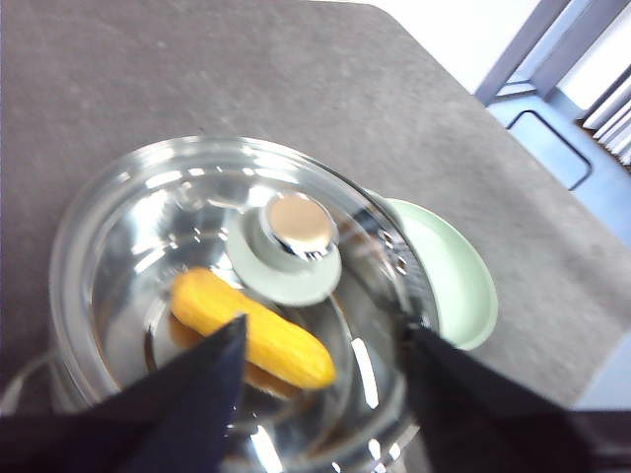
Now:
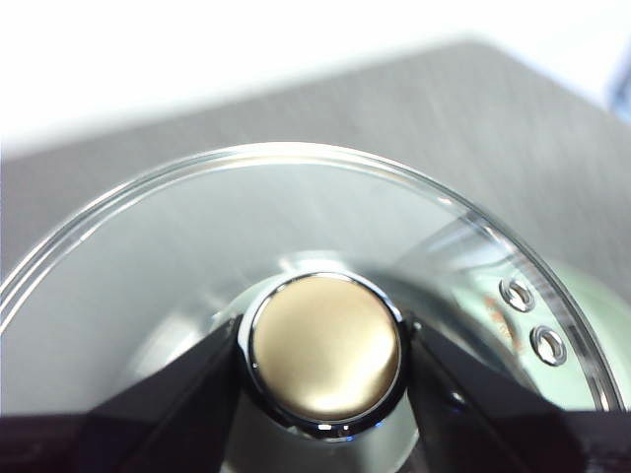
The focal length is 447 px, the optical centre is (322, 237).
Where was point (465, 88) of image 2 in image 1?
[368, 47]
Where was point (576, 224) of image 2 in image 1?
[444, 178]
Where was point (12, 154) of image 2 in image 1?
out of view
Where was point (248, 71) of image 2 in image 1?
out of view
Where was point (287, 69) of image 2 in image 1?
out of view
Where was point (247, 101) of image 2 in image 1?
out of view
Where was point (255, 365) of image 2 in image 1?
moved
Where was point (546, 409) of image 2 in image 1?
on the gripper
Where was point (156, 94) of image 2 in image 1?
out of view
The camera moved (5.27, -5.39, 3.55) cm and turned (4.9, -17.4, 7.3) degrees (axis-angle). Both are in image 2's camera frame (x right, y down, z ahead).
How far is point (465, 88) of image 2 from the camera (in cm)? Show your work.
Match in image 1: (368, 47)
Lens distortion: small
Corrected for the turn = (368, 47) rotated by (-4.9, 17.4, -7.3) degrees = (486, 66)
Shift in y = 66 - 88 = -22 px
Pixels from centre = 66 - 237 = -171 px
Depth = (focal length × move down - pixels from centre × move ahead) / shift = (447 × (-5.39) - (-171) × 3.55) / (-22) = (-2409.33 - (-607.05)) / (-22) = -1802.28 / (-22) = 81.9 cm
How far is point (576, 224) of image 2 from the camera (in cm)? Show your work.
Match in image 1: (444, 178)
Lens distortion: small
Corrected for the turn = (444, 178) rotated by (-4.9, 17.4, -7.3) degrees = (598, 185)
Shift in y = 185 - 224 = -39 px
Pixels from centre = 185 - 237 = -52 px
Depth = (focal length × move down - pixels from centre × move ahead) / shift = (447 × (-5.39) - (-52) × 3.55) / (-39) = (-2409.33 - (-184.6)) / (-39) = -2224.73 / (-39) = 57.0 cm
